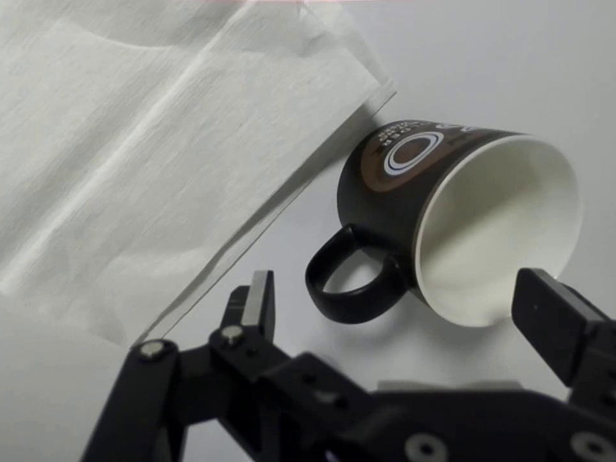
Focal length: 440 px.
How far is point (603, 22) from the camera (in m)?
0.29
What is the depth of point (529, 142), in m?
0.18
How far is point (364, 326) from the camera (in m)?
0.30
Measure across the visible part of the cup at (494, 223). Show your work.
Actual span: about 12.0 cm
Opposite edges: (340, 220), (580, 226)
Apparent span = sqrt((580 - 340)^2 + (226 - 220)^2) = 240 px
